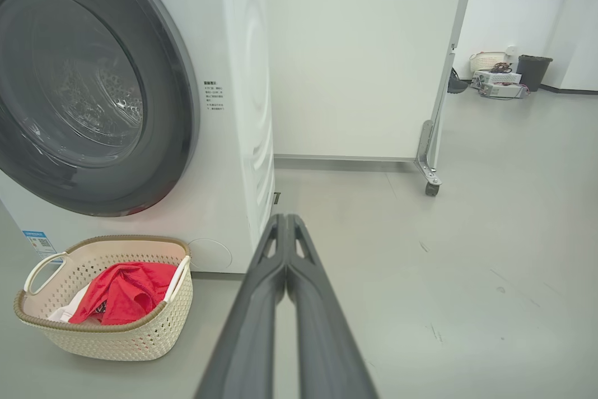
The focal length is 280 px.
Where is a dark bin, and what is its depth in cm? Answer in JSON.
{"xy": [532, 71], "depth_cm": 246.2}
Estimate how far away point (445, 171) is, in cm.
116.5
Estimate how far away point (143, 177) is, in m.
0.517
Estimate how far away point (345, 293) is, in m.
0.666
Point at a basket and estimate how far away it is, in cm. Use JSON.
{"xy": [129, 340], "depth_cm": 47.9}
